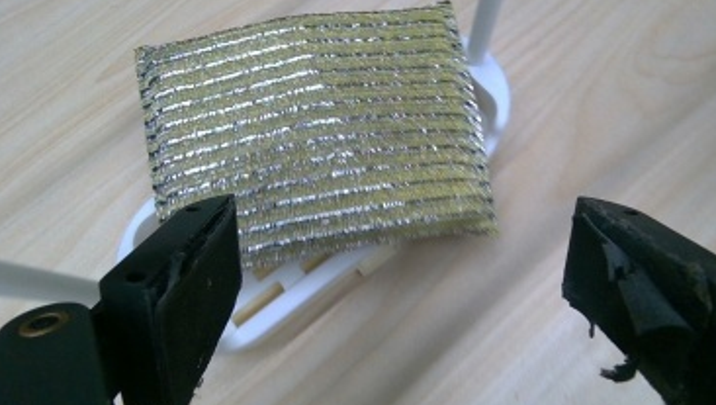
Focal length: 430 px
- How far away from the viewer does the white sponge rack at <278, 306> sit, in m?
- ~0.156 meters
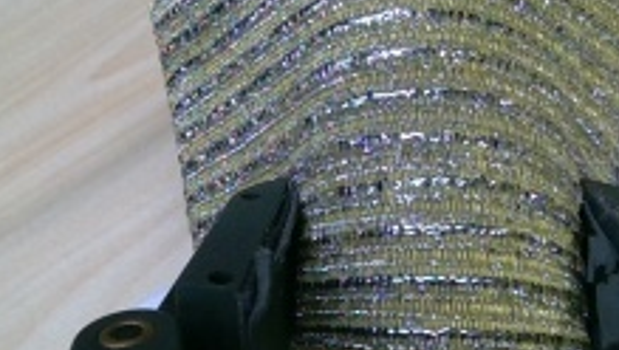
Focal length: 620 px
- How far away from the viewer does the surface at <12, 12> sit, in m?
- ~0.220 meters
